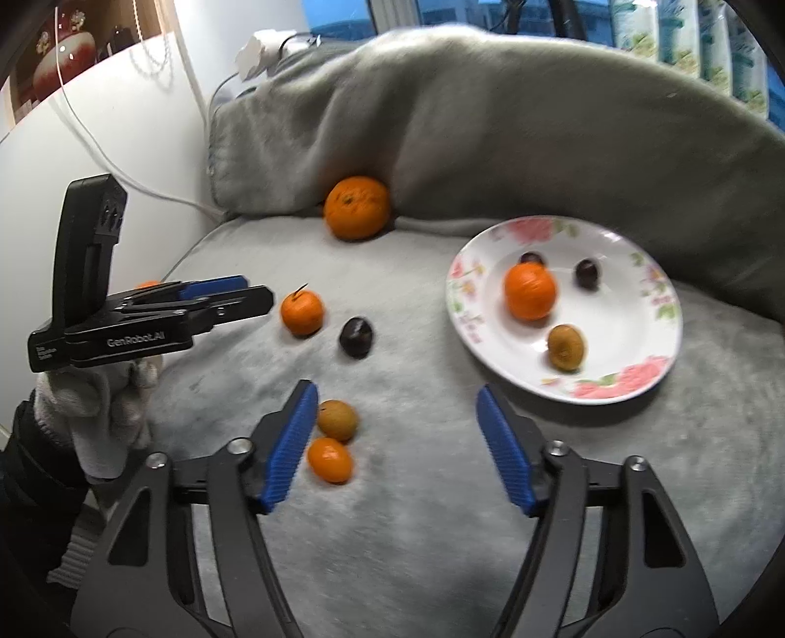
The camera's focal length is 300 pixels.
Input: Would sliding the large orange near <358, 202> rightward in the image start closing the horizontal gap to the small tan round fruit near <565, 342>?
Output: Yes.
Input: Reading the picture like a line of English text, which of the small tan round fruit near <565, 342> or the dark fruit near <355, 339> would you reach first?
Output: The dark fruit.
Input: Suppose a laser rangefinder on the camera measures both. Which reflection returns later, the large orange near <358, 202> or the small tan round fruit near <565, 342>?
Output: The large orange.
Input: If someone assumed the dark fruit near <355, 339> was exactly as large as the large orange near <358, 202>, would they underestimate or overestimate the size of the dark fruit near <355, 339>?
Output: Overestimate.
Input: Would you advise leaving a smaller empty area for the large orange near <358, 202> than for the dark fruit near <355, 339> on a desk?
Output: No.
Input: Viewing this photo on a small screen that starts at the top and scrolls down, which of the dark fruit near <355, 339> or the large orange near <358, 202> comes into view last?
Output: The dark fruit.
